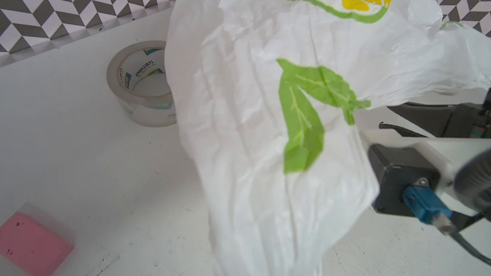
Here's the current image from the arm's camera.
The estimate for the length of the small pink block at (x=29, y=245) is 6 cm.
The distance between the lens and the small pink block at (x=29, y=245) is 21 cm.
